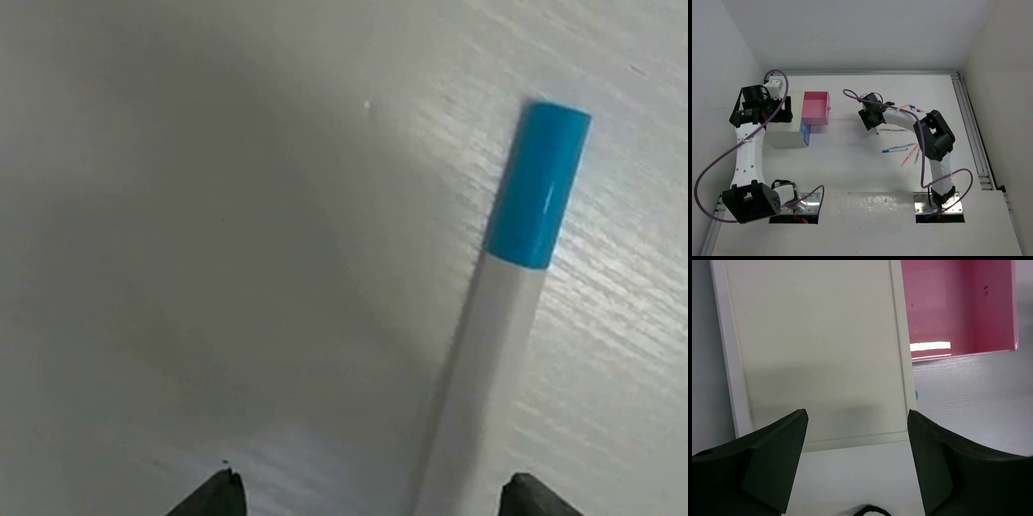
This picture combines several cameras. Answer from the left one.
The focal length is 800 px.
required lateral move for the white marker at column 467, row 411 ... right
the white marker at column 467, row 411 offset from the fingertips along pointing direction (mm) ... 25
